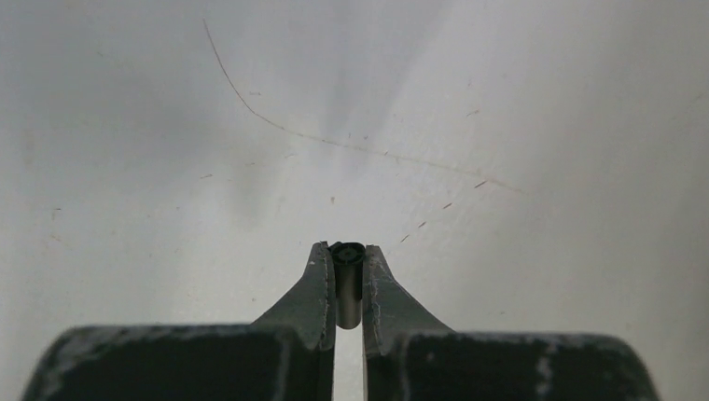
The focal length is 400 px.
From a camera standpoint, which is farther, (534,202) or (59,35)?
(534,202)

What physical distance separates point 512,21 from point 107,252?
0.199 m

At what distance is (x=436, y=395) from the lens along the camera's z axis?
30 millimetres

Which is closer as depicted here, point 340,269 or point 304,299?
point 304,299

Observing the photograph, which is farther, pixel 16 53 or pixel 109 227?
pixel 109 227

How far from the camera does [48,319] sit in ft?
0.578

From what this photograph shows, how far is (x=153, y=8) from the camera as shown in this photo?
0.136m

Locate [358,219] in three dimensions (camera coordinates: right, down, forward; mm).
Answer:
(2, 9, 195)

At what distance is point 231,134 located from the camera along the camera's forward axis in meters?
0.161

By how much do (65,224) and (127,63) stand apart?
70 mm

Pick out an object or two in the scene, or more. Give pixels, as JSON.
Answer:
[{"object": "small dark marker cap", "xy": [349, 287]}]

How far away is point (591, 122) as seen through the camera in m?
0.205

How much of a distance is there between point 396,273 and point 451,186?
5.5 cm

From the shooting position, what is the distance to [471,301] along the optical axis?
0.242 m

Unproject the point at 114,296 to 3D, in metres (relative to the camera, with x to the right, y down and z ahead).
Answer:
(-0.108, 0.043, 0.179)

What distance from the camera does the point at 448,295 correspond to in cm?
23.3

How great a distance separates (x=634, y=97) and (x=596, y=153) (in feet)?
0.108

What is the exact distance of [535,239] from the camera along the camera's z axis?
23.2 centimetres
